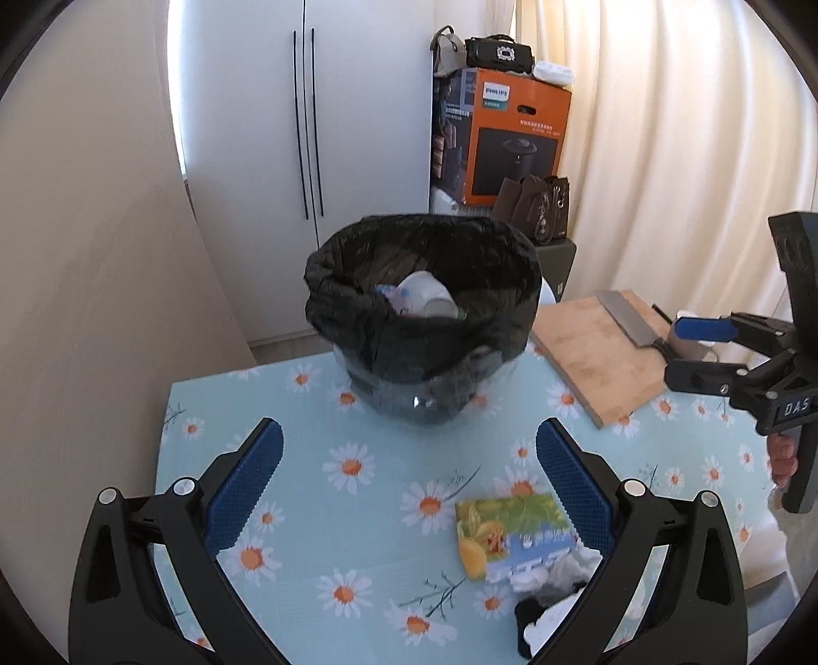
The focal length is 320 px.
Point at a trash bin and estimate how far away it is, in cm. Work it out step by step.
Location: (415, 368)
Edges: (307, 318), (534, 318)
Size in the image = 534 - 307 = 227 px
True size ≈ 20.3 cm
Depth = focal length × true size / size in the image = 320 × 20.3 / 227 = 28.6 cm
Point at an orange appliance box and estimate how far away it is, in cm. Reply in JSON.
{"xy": [498, 126], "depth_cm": 88.1}
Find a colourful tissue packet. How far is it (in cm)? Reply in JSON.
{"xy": [518, 534], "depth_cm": 23.2}
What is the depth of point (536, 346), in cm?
48.0
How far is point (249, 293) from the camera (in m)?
1.292
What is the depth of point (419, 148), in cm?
112.9
